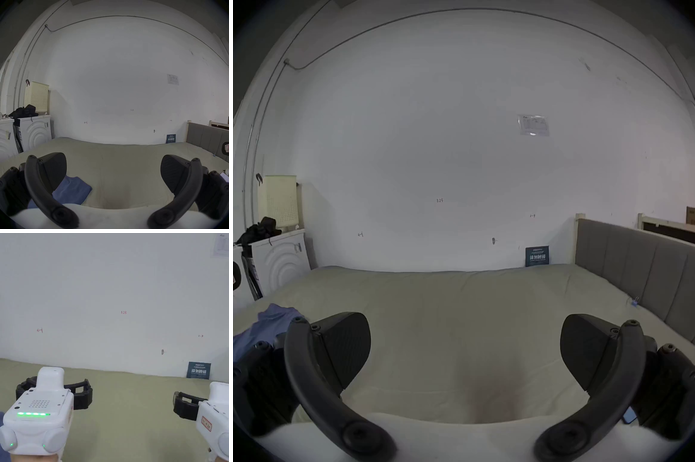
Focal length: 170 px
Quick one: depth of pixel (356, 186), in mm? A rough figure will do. Roughly 1081 millimetres from the viewpoint.
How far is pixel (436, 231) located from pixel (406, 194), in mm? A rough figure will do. Around 322 millimetres.
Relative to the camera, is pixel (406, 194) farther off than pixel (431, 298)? yes
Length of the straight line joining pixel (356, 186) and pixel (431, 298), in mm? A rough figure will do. Close to 965 millimetres.
